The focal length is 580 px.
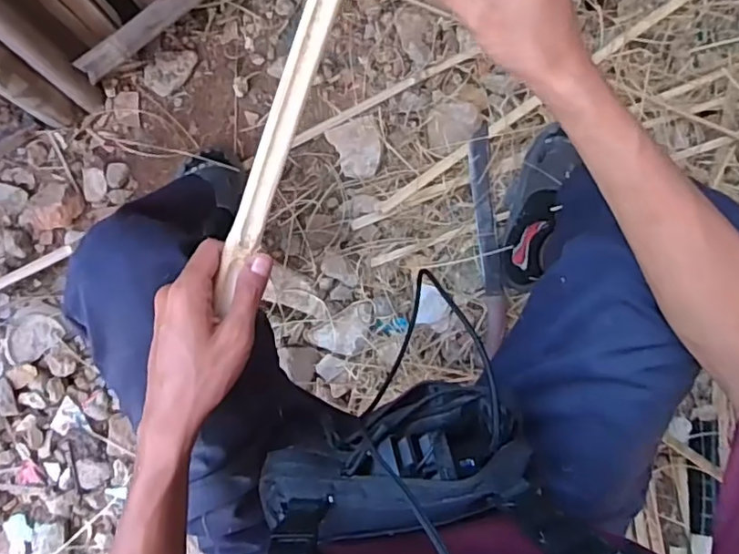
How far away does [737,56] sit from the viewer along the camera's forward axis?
1.032 meters

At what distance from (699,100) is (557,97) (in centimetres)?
79.0

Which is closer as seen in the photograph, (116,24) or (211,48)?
(116,24)

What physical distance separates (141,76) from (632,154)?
3.230ft

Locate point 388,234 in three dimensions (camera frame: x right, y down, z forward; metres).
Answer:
(0.034, -0.077, 1.058)

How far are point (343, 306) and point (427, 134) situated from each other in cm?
35.4

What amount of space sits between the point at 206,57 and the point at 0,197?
49.3 cm

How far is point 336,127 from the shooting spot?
1.077 meters

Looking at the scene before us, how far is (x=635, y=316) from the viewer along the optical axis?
50.6cm

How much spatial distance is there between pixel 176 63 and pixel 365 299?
0.587 metres

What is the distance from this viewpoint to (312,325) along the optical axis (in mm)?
1052

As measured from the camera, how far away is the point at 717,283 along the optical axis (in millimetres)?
409

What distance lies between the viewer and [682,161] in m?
1.022

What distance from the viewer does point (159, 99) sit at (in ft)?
3.658

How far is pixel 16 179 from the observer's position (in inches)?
43.70

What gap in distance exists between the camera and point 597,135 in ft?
1.326

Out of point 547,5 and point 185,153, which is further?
point 185,153

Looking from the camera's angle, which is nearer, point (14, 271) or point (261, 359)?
point (261, 359)

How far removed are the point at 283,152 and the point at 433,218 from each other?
25.36 inches

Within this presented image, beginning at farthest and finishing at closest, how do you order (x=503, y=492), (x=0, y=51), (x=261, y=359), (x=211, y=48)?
(x=211, y=48) > (x=0, y=51) > (x=261, y=359) > (x=503, y=492)

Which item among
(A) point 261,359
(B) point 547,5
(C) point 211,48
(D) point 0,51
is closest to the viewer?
(B) point 547,5

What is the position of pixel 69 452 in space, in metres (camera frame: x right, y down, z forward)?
(-0.554, 0.324, 1.057)

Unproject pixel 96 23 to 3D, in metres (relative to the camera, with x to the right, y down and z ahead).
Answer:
(-0.466, -0.432, 0.969)
